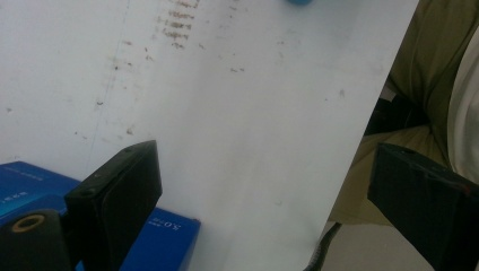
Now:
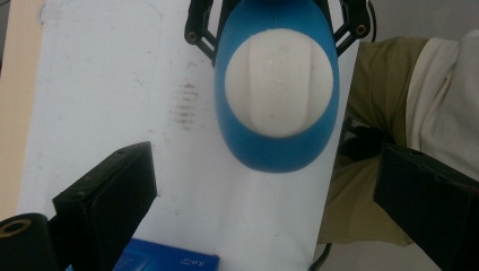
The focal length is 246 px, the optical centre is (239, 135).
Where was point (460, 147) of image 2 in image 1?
out of view
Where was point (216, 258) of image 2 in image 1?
[196, 222]
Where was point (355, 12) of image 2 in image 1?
moved
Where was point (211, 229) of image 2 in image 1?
[195, 186]
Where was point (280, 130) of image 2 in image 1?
moved
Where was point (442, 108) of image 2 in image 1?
out of view
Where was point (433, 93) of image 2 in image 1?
out of view
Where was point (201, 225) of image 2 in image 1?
[183, 179]
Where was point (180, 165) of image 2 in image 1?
[163, 96]
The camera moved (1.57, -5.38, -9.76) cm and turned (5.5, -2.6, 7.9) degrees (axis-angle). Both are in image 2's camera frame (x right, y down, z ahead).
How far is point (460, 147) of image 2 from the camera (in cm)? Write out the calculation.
Same point in image 1: out of view, so can't triangulate
Depth by eye ≈ 35.4 cm
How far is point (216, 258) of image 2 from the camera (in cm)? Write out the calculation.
Same point in image 1: (196, 222)
Lens distortion: small
With the camera's turn undone = (196, 222) rotated by (-5.5, 2.6, -7.9) degrees = (220, 253)
Disparity in y = 253 - 258 = -5 px, too small to triangulate
Depth by eye ≈ 38.4 cm
